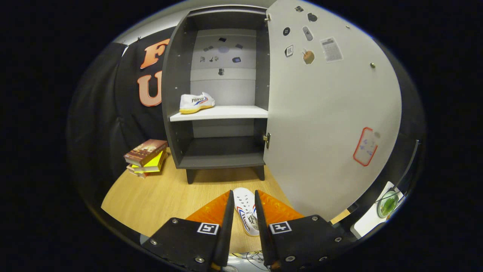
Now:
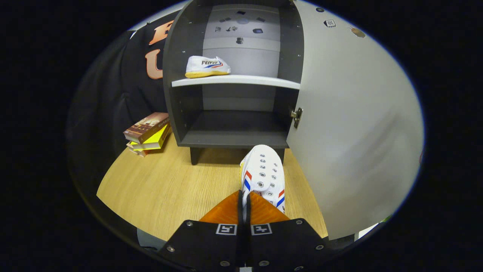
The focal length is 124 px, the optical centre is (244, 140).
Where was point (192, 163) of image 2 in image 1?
[188, 182]
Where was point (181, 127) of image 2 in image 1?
[178, 154]
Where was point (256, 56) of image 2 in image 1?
[235, 88]
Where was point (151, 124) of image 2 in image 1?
[149, 150]
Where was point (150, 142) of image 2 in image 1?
[150, 166]
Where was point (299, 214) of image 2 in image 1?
hidden
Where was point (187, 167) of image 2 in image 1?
[184, 186]
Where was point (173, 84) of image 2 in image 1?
[170, 119]
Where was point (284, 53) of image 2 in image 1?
[258, 84]
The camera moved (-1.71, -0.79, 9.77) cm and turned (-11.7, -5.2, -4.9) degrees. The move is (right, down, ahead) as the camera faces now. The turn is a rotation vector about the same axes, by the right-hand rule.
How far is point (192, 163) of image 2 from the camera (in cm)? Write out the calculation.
Same point in image 1: (188, 182)
Lens distortion: too large to triangulate
Depth by eye ~ 41.4 cm
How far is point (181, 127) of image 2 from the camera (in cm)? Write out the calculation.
Same point in image 1: (178, 154)
Lens distortion: too large to triangulate
Depth by eye ~ 34.8 cm
